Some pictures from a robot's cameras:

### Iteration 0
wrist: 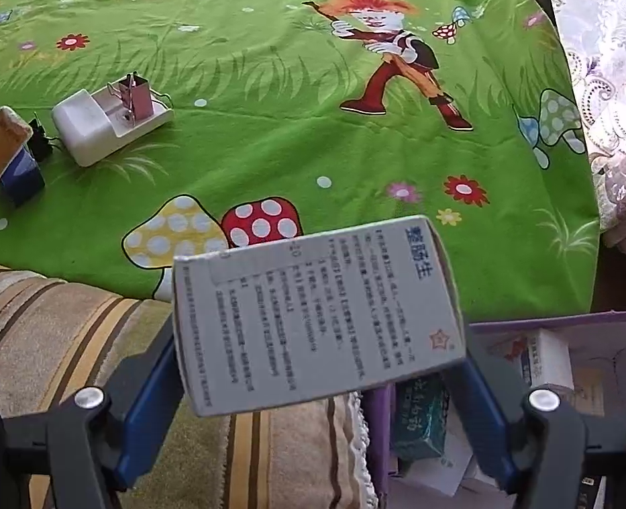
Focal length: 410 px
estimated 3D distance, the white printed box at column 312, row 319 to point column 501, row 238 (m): 0.22

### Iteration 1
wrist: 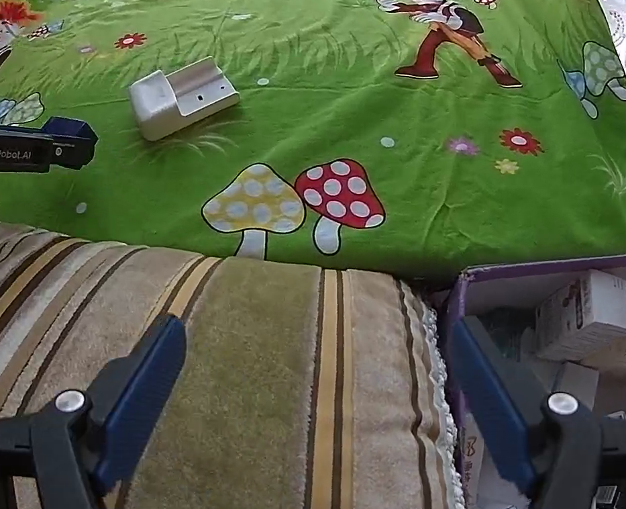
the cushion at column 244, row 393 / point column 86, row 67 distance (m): 0.39
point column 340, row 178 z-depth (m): 0.27
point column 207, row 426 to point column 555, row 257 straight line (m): 0.23
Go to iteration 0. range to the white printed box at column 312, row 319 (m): 0.10
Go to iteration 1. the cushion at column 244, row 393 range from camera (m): 0.14
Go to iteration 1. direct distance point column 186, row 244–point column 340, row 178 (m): 0.11
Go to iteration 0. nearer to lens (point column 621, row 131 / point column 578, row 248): point column 578, row 248
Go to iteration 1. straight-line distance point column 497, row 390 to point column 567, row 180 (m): 0.25
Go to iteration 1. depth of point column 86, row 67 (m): 0.36
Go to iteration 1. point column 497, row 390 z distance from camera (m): 0.08
